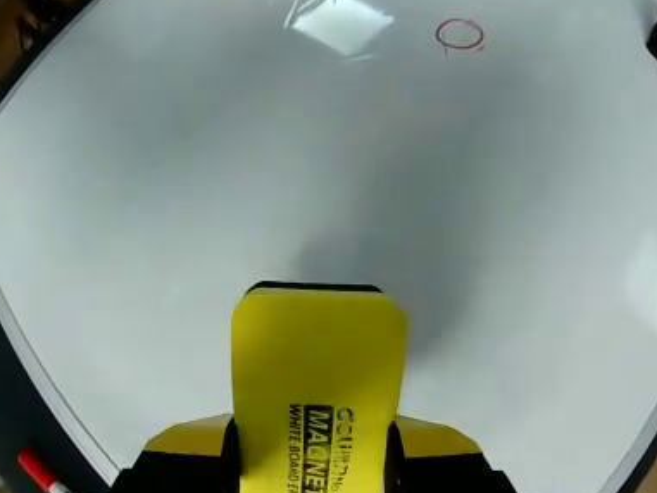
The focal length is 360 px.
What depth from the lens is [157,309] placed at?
17.8 centimetres

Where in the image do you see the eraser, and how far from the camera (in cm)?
(321, 418), 9.0 cm

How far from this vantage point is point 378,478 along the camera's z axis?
8.9 cm

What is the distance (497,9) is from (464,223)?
0.177 meters

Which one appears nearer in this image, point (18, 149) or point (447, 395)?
point (447, 395)

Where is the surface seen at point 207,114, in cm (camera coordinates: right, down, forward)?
(-7.2, -8.0, 20.0)

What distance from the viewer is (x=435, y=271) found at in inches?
6.78

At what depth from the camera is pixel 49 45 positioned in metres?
0.240

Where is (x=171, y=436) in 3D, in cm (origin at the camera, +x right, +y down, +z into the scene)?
(-4.1, 4.9, 7.9)

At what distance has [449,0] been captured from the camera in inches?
8.24

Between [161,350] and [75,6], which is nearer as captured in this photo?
[161,350]

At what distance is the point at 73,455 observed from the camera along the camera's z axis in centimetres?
16.5

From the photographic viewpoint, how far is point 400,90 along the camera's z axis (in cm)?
19.4

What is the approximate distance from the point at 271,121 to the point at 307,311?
0.451 ft

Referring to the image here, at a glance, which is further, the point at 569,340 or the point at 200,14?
the point at 200,14

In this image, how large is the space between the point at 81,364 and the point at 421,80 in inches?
10.48

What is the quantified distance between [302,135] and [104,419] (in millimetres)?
202

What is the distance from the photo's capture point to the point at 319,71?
0.201 m
